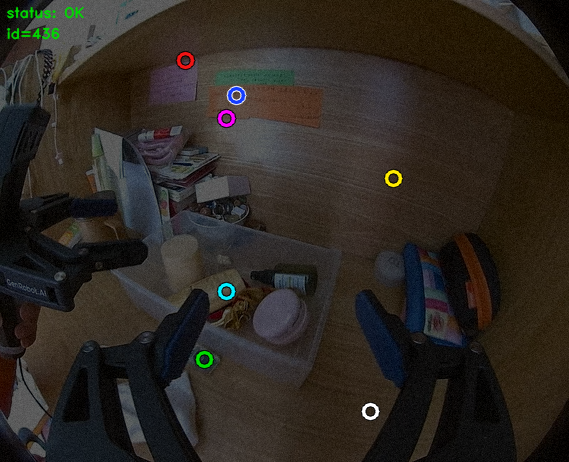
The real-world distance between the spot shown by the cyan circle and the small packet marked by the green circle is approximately 9.1 centimeters.
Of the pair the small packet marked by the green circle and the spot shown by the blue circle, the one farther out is the spot shown by the blue circle.
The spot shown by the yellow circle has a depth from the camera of 30.1 centimeters.
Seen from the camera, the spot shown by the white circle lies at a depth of 16.9 centimeters.
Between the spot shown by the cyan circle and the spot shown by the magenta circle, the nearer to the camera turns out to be the spot shown by the cyan circle.
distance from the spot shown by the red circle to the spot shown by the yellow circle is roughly 43.7 centimeters
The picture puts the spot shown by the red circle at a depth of 29.1 centimeters.
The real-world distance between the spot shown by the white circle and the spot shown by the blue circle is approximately 49.0 centimeters.
